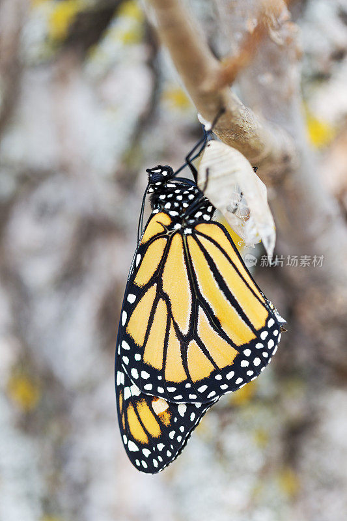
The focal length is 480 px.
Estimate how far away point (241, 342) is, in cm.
12.5
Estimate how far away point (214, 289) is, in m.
0.12
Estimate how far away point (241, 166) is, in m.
0.09
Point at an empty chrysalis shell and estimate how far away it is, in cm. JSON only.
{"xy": [237, 194], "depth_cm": 9.4}
